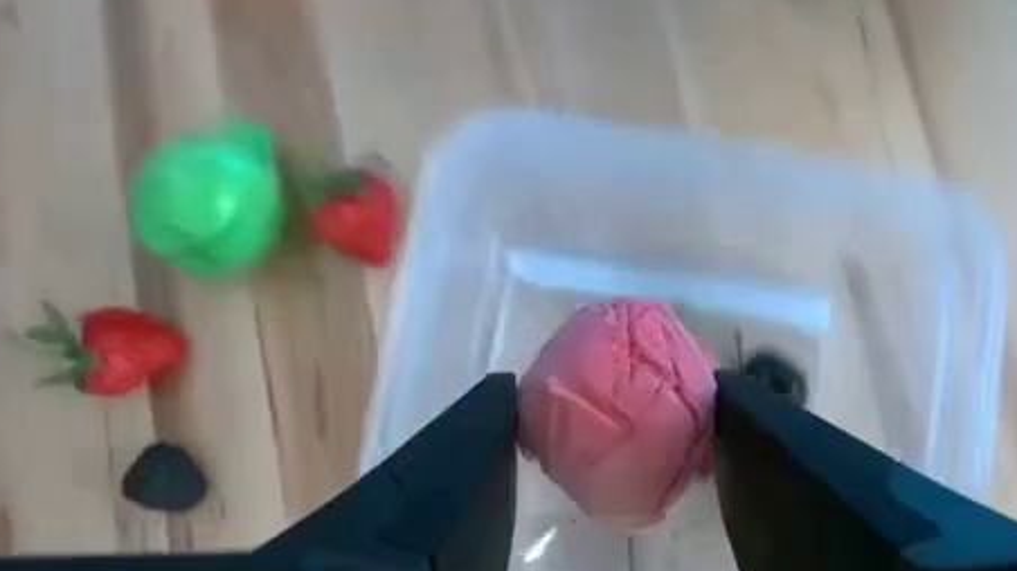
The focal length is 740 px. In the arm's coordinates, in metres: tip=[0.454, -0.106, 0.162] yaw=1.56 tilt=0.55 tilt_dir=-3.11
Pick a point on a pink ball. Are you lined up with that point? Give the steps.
Pink ball: pixel (617, 385)
Spot straight below the gripper: (622, 405)
Error right in the image ~ -0.002 m
Error up in the image ~ 0.003 m
Image right, in the arm's axes = (cos(yaw), sin(yaw)) = (cos(1.56), sin(1.56)) = (0.011, 1.000)
Image up, in the arm's axes = (-sin(yaw), cos(yaw)) = (-1.000, 0.011)
Move = error right * image right + error up * image up = -0.002 * (0.011, 1.000) + 0.003 * (-1.000, 0.011) = (-0.003, -0.002) m
New position = tip + move = (0.454, -0.106) + (-0.003, -0.002) = (0.451, -0.108) m
Length of the move = sqrt((-0.003)**2 + (-0.002)**2) = 0.004 m
Lined up (within 0.02 m)? 0.004 < 0.02, so yes
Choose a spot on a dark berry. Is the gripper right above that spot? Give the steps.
Dark berry: pixel (163, 482)
Spot straight below the gripper: (622, 405)
Error right in the image ~ -0.147 m
Error up in the image ~ -0.023 m
Image right, in the arm's axes = (cos(yaw), sin(yaw)) = (cos(1.56), sin(1.56)) = (0.011, 1.000)
Image up, in the arm's axes = (-sin(yaw), cos(yaw)) = (-1.000, 0.011)
Move = error right * image right + error up * image up = -0.147 * (0.011, 1.000) + (-0.023) * (-1.000, 0.011) = (0.021, -0.147) m
New position = tip + move = (0.454, -0.106) + (0.021, -0.147) = (0.475, -0.253) m
Length of the move = sqrt(0.021**2 + (-0.147)**2) = 0.148 m
Lined up (within 0.02 m)? 0.148 >= 0.02, so no
